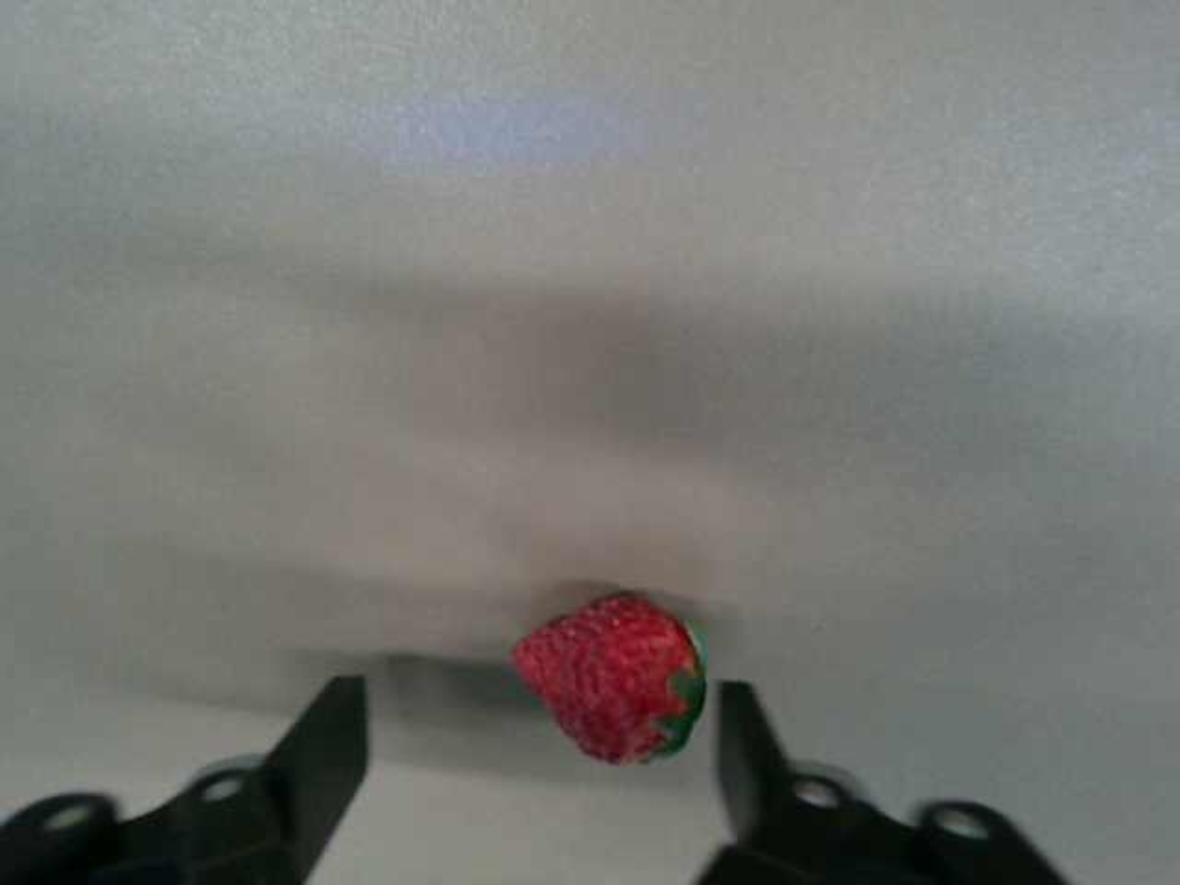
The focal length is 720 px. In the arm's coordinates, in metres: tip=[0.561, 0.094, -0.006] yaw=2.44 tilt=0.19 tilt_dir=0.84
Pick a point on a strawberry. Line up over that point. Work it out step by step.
Strawberry: at (609, 672)
Going straight down, the gripper lands at: (547, 705)
Gap right in the picture: about 0.014 m
Gap up in the picture: about 0.025 m
Picture right, in the arm's axes = (cos(yaw), sin(yaw)) = (cos(2.44), sin(2.44)) = (-0.764, 0.645)
Picture up, in the arm's axes = (-sin(yaw), cos(yaw)) = (-0.645, -0.764)
Move = gap right * picture right + gap up * picture up = 0.014 * (-0.764, 0.645) + 0.025 * (-0.645, -0.764) = (-0.027, -0.010) m
Target = tip + move = (0.561, 0.094) + (-0.027, -0.010) = (0.534, 0.084) m
Length of the move = sqrt((-0.027)^2 + (-0.010)^2) = 0.029 m
Lined up already (within 0.02 m)? 0.029 >= 0.02, so no
